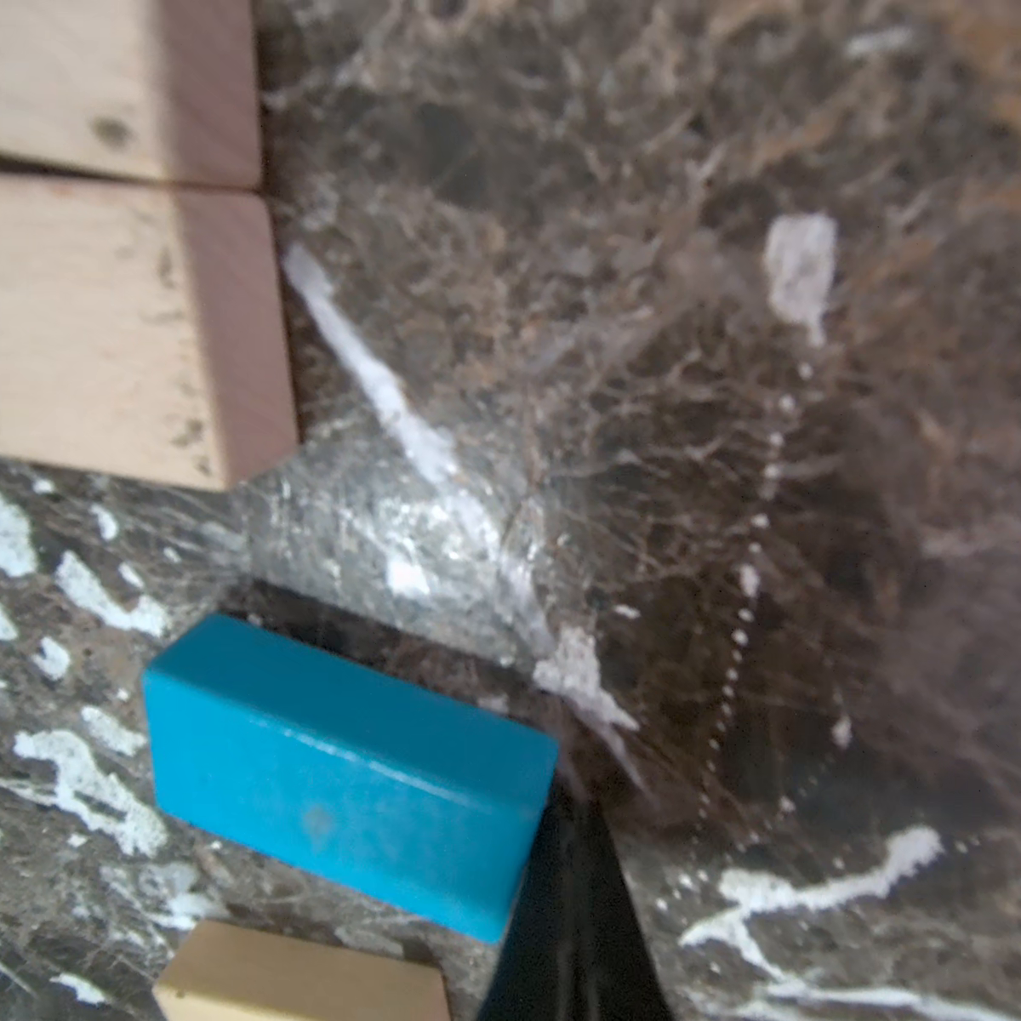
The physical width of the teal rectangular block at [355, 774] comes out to 3.2 cm.
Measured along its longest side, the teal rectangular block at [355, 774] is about 6.0 cm.
